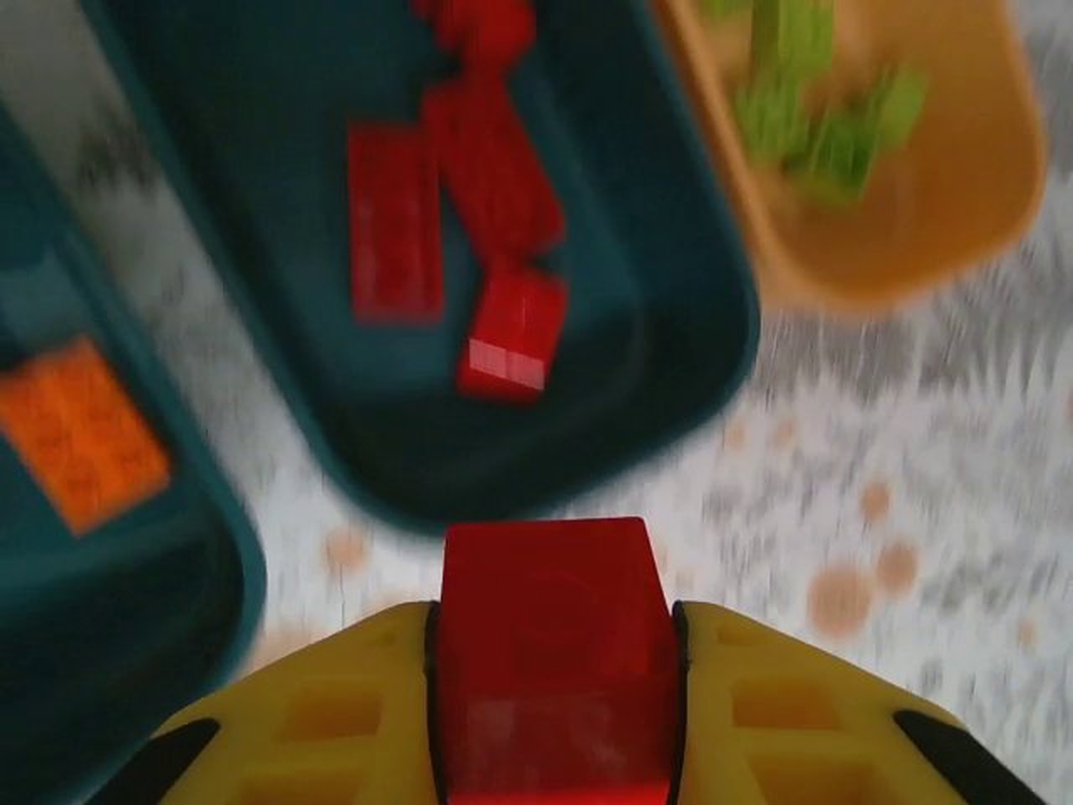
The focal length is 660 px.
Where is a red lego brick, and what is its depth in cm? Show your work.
Location: (396, 260)
Endpoints: (393, 127), (399, 321)
Apparent size = √((399 − 393)² + (321 − 127)²) = 194 px
Real size ≈ 7.1 cm
Depth = focal length × real size ÷ apparent size = 660 × 7.1 ÷ 194 = 24.2 cm
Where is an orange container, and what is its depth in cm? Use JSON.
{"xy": [948, 200], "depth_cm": 31.8}
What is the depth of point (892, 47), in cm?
32.3
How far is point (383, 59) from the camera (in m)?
0.26
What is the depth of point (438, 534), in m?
0.21
